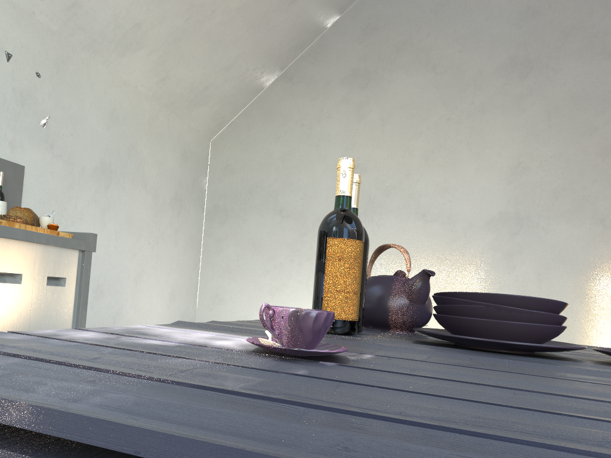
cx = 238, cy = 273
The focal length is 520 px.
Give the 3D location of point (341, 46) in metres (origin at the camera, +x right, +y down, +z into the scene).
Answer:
(0.96, -2.12, 4.87)

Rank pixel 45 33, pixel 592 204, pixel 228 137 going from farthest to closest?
1. pixel 228 137
2. pixel 592 204
3. pixel 45 33

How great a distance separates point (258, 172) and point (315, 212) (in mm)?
703

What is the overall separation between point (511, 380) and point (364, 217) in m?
4.28

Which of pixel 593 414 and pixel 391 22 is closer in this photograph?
pixel 593 414

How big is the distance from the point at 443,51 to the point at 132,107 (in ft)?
8.93

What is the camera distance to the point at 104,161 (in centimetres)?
376

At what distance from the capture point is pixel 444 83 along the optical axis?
14.8ft

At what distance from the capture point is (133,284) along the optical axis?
165 inches

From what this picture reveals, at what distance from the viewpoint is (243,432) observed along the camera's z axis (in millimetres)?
258

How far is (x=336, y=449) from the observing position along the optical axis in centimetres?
24

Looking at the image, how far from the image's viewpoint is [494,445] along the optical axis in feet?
0.89

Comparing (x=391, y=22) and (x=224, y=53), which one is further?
(x=391, y=22)

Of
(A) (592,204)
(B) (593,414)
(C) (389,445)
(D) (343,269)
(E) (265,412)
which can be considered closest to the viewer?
(C) (389,445)

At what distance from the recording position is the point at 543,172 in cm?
419

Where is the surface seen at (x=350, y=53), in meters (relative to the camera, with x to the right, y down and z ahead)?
(1.04, -2.04, 4.84)

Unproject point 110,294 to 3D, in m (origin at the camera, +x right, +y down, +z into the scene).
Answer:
(-0.98, 0.16, 3.92)

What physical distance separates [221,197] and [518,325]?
4.49 metres

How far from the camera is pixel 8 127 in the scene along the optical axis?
116 inches

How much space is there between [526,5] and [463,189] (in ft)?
5.19

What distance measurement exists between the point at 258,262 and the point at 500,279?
2103 millimetres

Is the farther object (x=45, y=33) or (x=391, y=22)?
(x=391, y=22)

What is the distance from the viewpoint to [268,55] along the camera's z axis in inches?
186
